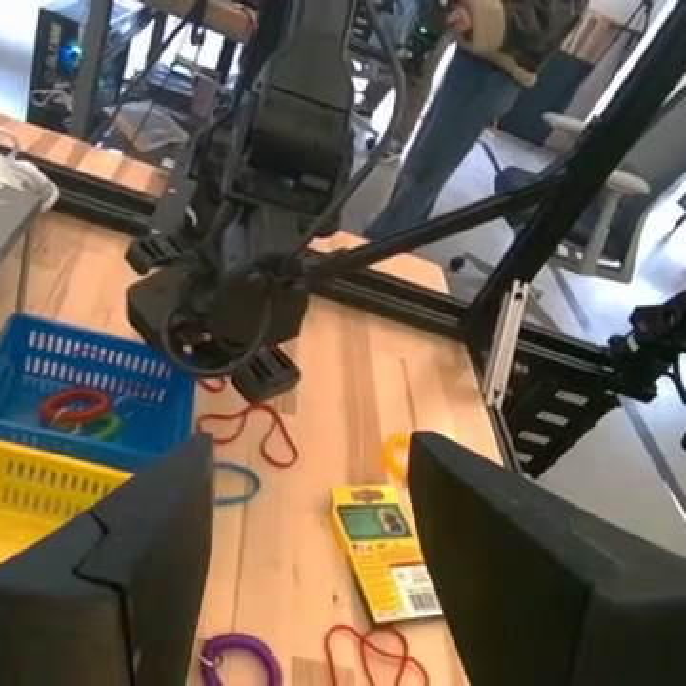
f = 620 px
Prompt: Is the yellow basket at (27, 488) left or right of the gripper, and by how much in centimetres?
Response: Left by 16.8 cm.

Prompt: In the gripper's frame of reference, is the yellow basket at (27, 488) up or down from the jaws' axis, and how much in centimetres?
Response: Down by 17.2 cm.

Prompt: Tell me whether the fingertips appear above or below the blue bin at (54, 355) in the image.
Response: Below.

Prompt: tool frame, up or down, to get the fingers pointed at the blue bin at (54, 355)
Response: Down.

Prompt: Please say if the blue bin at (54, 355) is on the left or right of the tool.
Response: Left.

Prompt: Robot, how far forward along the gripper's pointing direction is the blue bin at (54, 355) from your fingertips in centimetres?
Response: About 37.5 cm.

